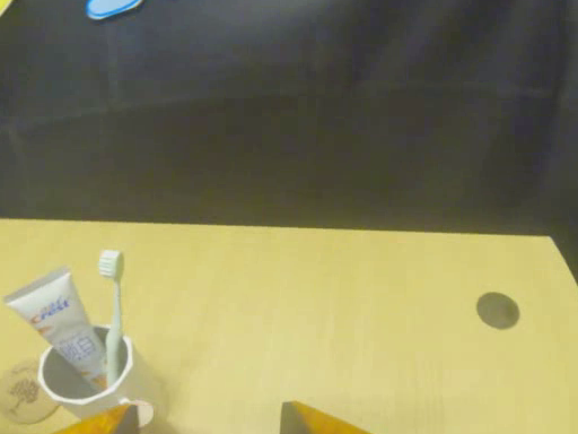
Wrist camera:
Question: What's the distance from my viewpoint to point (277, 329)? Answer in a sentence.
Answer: Its depth is about 31.1 cm.

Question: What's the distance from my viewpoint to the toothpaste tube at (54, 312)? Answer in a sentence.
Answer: Its depth is about 15.9 cm.

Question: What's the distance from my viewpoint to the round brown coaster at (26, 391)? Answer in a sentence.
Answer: Its depth is about 22.4 cm.

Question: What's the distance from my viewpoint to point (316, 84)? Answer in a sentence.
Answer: Its depth is about 41.9 cm.

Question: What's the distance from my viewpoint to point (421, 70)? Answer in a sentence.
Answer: Its depth is about 38.8 cm.

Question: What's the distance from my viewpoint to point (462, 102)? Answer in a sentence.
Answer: Its depth is about 39.9 cm.

